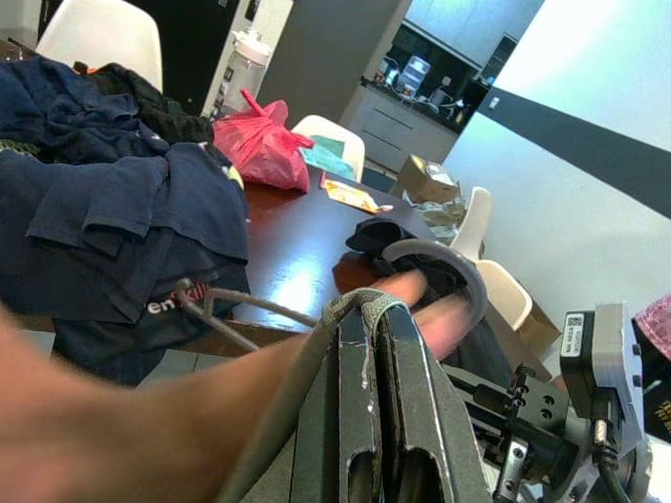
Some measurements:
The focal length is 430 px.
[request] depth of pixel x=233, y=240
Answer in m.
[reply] 0.443 m
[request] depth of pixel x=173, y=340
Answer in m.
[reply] 0.409 m
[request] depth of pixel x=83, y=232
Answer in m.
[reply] 0.342 m
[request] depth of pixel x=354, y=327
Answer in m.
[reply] 0.088 m
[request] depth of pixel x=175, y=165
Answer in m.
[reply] 0.433 m
